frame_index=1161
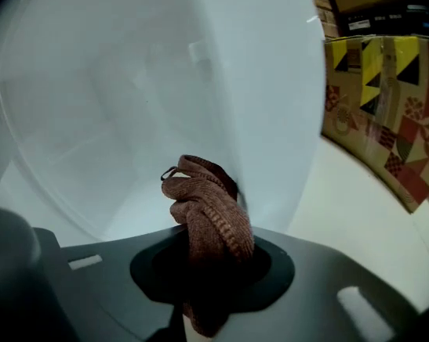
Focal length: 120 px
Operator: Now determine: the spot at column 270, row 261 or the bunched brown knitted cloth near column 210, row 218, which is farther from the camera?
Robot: The bunched brown knitted cloth near column 210, row 218.
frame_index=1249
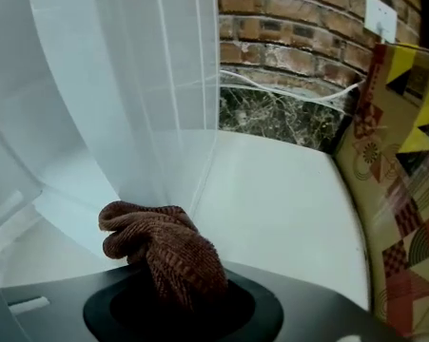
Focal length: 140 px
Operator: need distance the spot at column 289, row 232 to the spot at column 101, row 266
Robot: 269 millimeters.
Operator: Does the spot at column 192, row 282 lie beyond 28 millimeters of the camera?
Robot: Yes.
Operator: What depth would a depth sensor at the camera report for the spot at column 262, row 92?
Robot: 326 millimeters.
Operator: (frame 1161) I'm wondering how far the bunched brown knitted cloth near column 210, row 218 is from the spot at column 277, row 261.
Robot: 46 millimeters.
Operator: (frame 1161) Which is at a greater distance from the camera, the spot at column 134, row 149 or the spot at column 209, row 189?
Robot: The spot at column 134, row 149.
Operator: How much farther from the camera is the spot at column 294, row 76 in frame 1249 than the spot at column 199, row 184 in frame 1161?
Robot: 207 millimeters.
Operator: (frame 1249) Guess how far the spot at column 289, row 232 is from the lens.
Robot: 201 millimeters.
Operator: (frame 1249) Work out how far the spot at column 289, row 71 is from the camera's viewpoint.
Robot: 294 millimeters.
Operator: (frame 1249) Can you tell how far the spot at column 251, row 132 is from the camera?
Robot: 392 millimeters.
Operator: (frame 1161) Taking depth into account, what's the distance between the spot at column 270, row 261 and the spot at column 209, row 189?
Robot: 61 millimeters.
